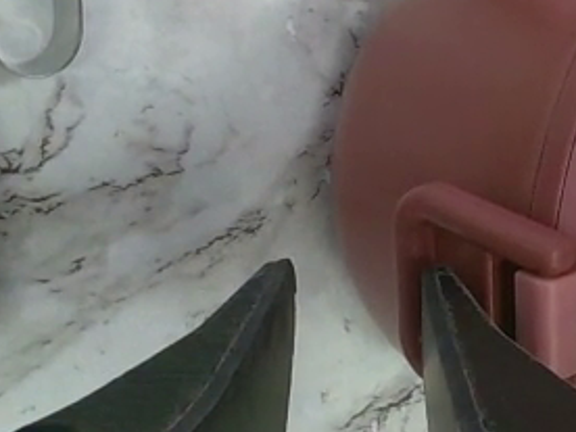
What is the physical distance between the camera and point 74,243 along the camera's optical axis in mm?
203

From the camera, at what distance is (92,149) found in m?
0.20

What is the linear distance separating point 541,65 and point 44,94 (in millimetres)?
112

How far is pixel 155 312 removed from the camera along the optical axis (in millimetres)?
216

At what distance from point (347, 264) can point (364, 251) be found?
0.03 metres

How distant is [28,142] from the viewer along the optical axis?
0.19 meters

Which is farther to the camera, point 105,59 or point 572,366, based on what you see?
point 105,59

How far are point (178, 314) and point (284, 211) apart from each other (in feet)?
0.13

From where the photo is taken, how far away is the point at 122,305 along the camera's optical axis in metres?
0.21

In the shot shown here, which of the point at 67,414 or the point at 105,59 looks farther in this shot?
the point at 105,59

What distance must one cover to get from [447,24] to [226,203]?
0.251ft

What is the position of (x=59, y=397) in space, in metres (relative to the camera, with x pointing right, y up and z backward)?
(-0.055, -0.044, -0.210)

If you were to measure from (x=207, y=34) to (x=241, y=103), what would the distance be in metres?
0.02

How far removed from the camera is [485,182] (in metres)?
0.15

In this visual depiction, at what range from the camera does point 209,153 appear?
21.3cm

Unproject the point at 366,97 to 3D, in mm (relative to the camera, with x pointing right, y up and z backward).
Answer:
(19, 29, -195)

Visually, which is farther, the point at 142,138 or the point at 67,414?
the point at 142,138

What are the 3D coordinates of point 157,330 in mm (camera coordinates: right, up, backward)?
(-33, -29, -217)

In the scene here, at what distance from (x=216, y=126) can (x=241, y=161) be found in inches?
0.46

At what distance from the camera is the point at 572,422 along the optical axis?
7.6 cm

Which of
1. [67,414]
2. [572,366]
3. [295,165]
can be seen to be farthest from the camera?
[295,165]

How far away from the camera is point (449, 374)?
0.307ft

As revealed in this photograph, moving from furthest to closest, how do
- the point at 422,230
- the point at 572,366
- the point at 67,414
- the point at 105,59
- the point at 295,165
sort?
the point at 295,165, the point at 105,59, the point at 422,230, the point at 572,366, the point at 67,414
